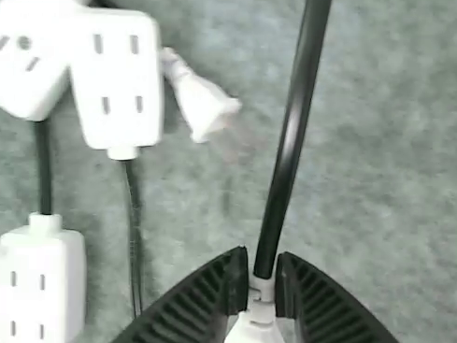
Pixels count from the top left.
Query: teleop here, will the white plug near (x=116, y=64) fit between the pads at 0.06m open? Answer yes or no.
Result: Yes.
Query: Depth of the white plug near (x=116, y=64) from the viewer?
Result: 0.154m.
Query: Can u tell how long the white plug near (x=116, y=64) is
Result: 0.056m.
